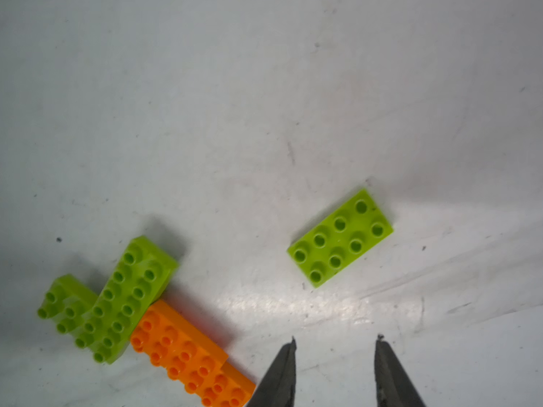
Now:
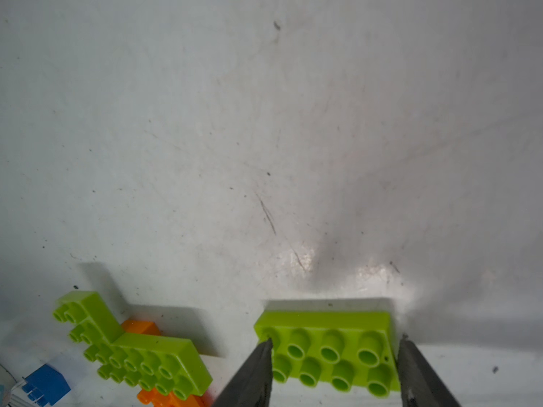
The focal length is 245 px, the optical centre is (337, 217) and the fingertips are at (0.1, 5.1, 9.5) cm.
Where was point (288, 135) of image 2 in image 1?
[314, 100]
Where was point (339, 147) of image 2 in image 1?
[343, 109]
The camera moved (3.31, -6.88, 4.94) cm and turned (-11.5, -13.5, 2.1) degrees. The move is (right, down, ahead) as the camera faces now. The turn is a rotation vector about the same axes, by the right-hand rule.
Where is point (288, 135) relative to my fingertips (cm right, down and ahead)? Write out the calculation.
Match in image 1: (314, 100)
Lens distortion: small, but non-square pixels can throw off triangulation
Depth ≈ 8.4 cm
Right of the camera ≈ -1.7 cm
Down from the camera ≈ -2.6 cm
Offset = (right, down, depth) − fingertips = (-1.7, -2.6, 8.4) − (0.1, 5.1, 9.5) = (-1.8, -7.7, -1.1) cm
If I closed now, would that point be between the fingertips? no
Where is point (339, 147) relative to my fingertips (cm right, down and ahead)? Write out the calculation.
Match in image 1: (343, 109)
Lens distortion: small, but non-square pixels can throw off triangulation
Depth ≈ 8.0 cm
Right of the camera ≈ 0.0 cm
Down from the camera ≈ -2.1 cm
Offset = (right, down, depth) − fingertips = (0.0, -2.1, 8.0) − (0.1, 5.1, 9.5) = (-0.1, -7.2, -1.5) cm
If I closed now, would that point be between the fingertips? no
